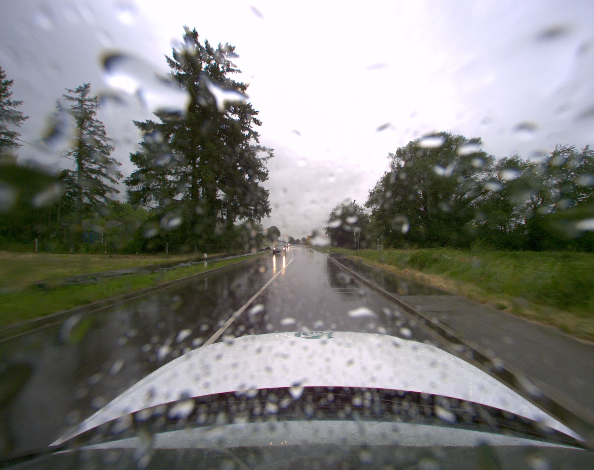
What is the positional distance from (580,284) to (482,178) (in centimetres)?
4167

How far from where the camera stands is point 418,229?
34122 mm

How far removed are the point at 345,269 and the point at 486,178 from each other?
31527 millimetres

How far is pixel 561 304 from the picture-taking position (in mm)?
4342

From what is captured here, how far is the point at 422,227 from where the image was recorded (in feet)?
131

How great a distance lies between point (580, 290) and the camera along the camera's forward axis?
4.25 m

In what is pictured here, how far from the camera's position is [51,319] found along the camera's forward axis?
16.8ft

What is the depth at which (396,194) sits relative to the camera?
3637cm

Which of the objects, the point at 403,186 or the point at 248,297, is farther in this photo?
the point at 403,186

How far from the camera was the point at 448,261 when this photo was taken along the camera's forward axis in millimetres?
9440

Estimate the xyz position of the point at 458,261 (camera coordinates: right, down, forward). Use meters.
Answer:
(6.23, 1.02, 8.80)

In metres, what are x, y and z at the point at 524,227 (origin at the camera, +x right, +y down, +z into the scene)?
(39.00, -1.26, 38.72)

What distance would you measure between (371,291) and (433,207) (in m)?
29.9

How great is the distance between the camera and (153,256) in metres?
24.8

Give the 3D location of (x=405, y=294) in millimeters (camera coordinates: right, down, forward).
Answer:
(3000, 1606, 6381)

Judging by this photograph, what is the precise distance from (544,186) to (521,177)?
4786 millimetres

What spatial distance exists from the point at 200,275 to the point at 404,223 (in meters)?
29.6

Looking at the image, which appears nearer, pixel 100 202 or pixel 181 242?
pixel 181 242

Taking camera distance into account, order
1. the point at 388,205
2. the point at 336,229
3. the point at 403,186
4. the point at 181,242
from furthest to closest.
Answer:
the point at 336,229 → the point at 388,205 → the point at 403,186 → the point at 181,242

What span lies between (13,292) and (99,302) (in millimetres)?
1460

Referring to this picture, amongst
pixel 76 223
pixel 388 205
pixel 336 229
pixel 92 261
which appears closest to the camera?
pixel 92 261

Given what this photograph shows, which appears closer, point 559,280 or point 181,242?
point 559,280

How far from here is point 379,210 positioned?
41.2m
